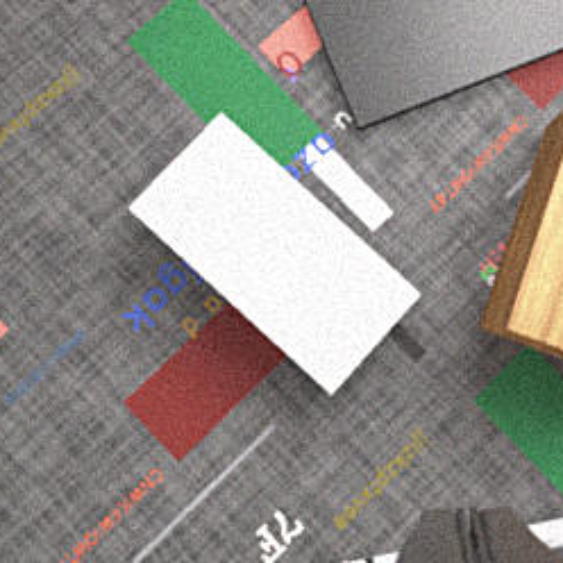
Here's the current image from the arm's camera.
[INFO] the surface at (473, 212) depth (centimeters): 28
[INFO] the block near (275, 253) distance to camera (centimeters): 25
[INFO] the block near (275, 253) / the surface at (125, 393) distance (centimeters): 7
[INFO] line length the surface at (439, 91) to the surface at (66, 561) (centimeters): 18
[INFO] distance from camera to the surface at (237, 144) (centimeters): 26
